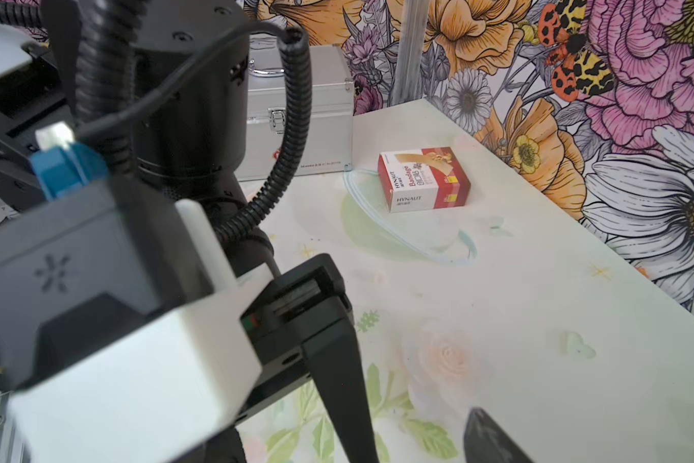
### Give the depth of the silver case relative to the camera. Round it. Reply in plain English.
The silver case sits 22 in from the camera.

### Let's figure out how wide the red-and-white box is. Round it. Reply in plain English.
The red-and-white box is roughly 6 in across.

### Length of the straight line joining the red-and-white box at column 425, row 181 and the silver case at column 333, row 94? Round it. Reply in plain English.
As the crow flies, the red-and-white box at column 425, row 181 to the silver case at column 333, row 94 is 8 in.

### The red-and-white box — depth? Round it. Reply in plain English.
The range from the camera to the red-and-white box is 22 in.

